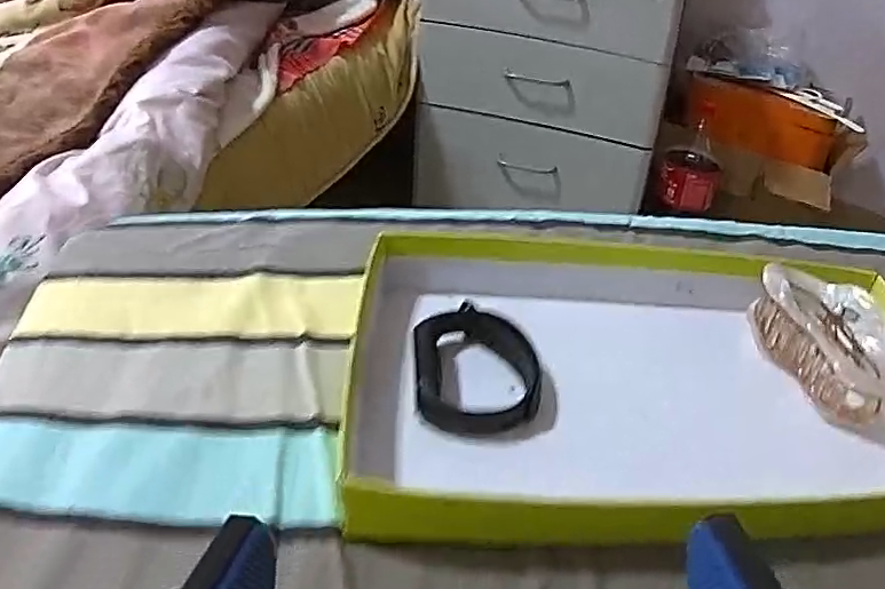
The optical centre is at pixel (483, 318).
**Question:** What is the 3D position of the black wristband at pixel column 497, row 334 relative to the camera, given as x, y, z in cm with axes x right, y down, z forward?
**Answer:** (0.9, -0.2, 31.1)

